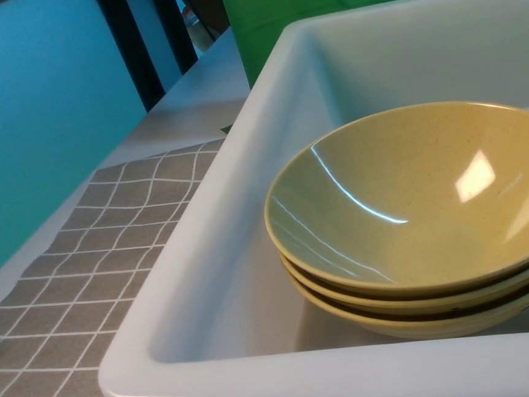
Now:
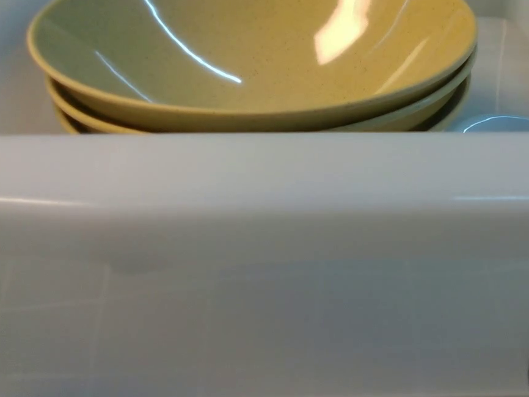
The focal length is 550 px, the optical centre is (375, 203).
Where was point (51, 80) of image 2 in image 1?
[287, 259]
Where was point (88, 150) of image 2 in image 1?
[363, 362]
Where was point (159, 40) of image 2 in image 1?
[337, 191]
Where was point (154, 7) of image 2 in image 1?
[329, 169]
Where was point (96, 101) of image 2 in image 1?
[324, 279]
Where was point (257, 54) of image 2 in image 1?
[407, 186]
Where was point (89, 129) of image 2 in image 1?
[316, 292]
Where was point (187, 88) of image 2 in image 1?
[360, 225]
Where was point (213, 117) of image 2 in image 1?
[405, 289]
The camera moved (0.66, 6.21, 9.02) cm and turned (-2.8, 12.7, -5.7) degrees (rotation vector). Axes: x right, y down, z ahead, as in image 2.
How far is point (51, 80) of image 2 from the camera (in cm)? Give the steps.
Match in image 1: (287, 259)
Lens distortion: small
Without the rotation = (287, 259) rotated by (2.8, -12.7, 5.7) degrees = (152, 219)
Shift in y = 219 - 80 = 139 px
Pixels from centre = 219 - 203 = 16 px
Depth = (focal length * move down - pixels from centre * move ahead) / shift = (550 * 6.21 - 16 * 9.02) / 139 = (3415.5 - 144.32) / 139 = 3271.18 / 139 = 23.5 cm
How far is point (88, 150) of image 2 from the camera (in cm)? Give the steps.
Match in image 1: (363, 362)
Lens distortion: small
Without the rotation = (363, 362) rotated by (2.8, -12.7, 5.7) degrees = (225, 330)
Shift in y = 330 - 150 = 180 px
Pixels from centre = 330 - 203 = 127 px
Depth = (focal length * move down - pixels from centre * move ahead) / shift = (550 * 6.21 - 127 * 9.02) / 180 = (3415.5 - 1145.54) / 180 = 2269.96 / 180 = 12.6 cm
